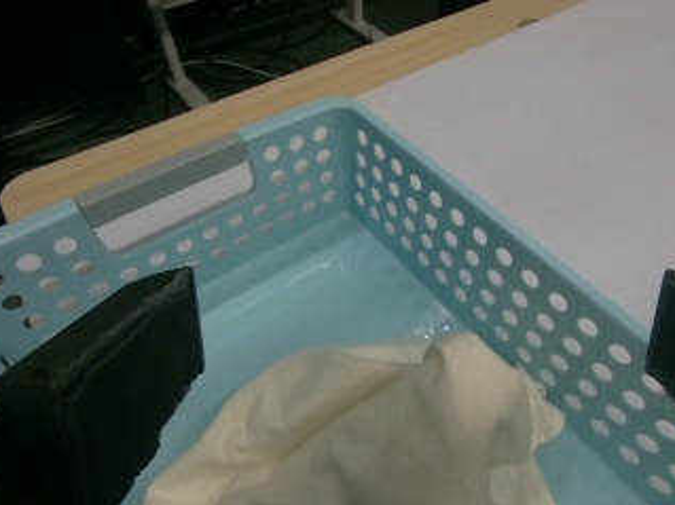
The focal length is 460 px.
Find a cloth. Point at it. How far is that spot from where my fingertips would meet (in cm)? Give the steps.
Where the fingertips would meet: at (422, 284), depth ≈ 11.4 cm
Cloth: at (379, 434), depth ≈ 14.7 cm
Ahead = object depth − fingertip depth = 14.7 − 11.4 = 3.3 cm
Right of the fingertips ≈ -1.1 cm
Down from the fingertips ≈ 5.1 cm
Distance = √(ahead² + right² + down²) = √(3.3² + (-1.1)² + 5.1²) = 6.2 cm
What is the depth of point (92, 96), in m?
1.388
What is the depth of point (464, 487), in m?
0.125
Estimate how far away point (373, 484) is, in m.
0.141
